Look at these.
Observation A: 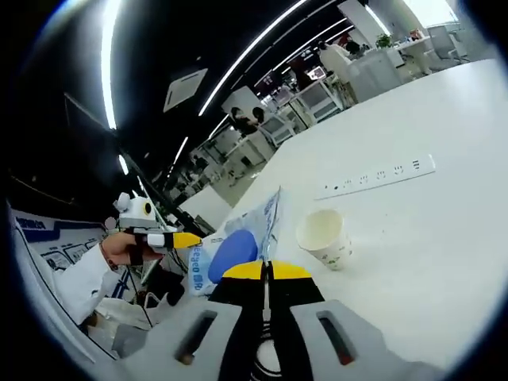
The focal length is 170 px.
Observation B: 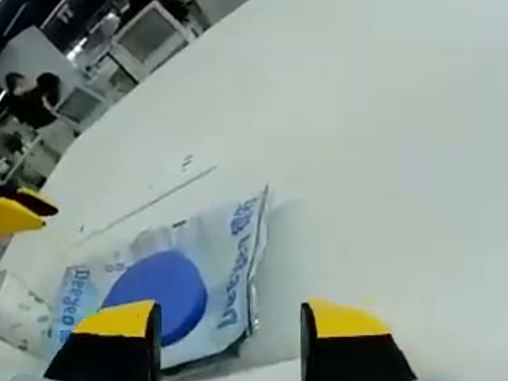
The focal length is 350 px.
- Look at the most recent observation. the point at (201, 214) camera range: 0.25 metres
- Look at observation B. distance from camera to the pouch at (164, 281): 0.22 metres
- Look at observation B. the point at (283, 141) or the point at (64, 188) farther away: the point at (64, 188)
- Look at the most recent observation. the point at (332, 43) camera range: 0.32 metres
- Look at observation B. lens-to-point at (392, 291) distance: 0.14 metres
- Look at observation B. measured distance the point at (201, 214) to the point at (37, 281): 0.35 metres
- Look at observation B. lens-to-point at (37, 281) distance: 0.42 metres
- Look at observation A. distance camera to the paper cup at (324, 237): 0.19 metres
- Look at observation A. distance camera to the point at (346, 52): 1.60 metres
